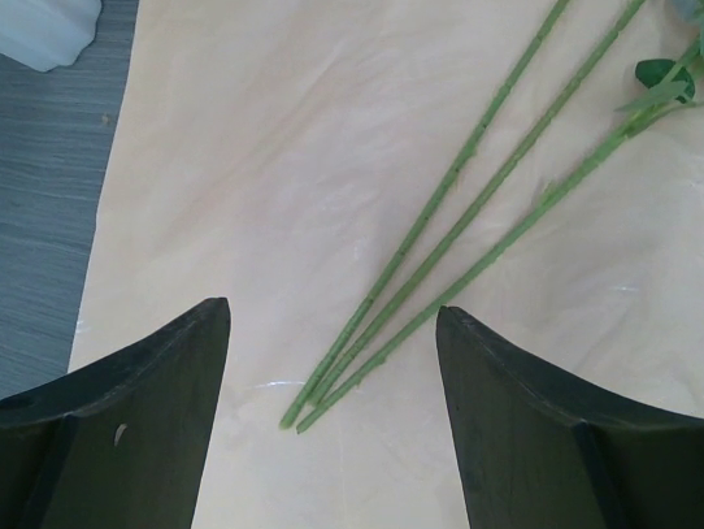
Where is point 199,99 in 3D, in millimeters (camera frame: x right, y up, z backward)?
(-97, 105, -319)

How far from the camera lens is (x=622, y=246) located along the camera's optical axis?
0.24 meters

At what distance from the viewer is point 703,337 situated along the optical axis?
9.10 inches

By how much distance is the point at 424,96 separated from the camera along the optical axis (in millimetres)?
274

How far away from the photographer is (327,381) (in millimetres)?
282

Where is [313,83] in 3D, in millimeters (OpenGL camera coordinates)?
(-23, 106, -295)

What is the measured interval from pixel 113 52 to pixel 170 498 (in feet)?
1.10

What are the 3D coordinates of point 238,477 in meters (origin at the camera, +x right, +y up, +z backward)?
(-0.067, -0.124, -0.296)

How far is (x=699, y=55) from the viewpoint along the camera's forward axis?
0.22m

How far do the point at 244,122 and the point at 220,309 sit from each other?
0.644 ft

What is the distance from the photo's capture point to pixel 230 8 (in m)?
0.32

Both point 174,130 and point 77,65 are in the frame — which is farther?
point 77,65

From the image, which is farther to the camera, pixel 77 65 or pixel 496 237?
pixel 77 65

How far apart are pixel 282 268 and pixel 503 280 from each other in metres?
0.12

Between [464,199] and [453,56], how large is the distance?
0.08 meters

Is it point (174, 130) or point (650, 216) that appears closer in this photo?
point (650, 216)

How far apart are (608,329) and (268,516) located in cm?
20.9

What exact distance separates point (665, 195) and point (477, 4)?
0.14 m

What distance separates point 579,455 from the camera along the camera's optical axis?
0.06m

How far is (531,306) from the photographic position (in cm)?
25.3

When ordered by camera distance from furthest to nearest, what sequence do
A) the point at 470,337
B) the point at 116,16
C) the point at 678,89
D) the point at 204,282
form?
the point at 116,16 → the point at 204,282 → the point at 678,89 → the point at 470,337

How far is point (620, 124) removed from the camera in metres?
0.24

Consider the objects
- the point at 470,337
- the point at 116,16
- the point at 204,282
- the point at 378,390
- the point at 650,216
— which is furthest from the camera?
the point at 116,16
